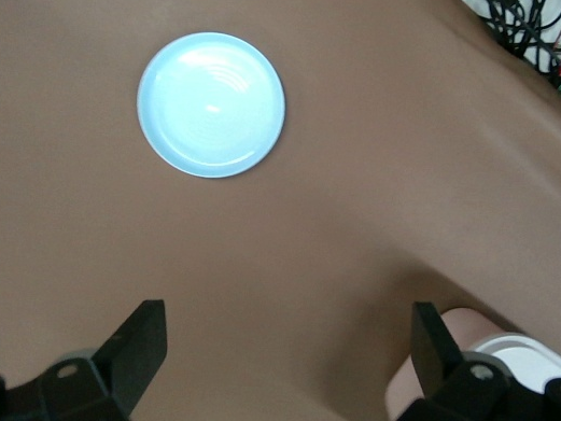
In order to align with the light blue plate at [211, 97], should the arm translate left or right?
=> That's left.
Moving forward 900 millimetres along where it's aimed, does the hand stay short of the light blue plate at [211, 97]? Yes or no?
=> no
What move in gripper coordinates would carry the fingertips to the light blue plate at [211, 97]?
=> You'd move 126 millimetres to the left, 120 millimetres up and 395 millimetres forward.
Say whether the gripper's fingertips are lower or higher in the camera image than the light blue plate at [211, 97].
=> In the camera image, the gripper's fingertips appear lower than the light blue plate at [211, 97].
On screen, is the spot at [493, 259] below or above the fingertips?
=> The spot at [493, 259] appears above the fingertips in the photo.
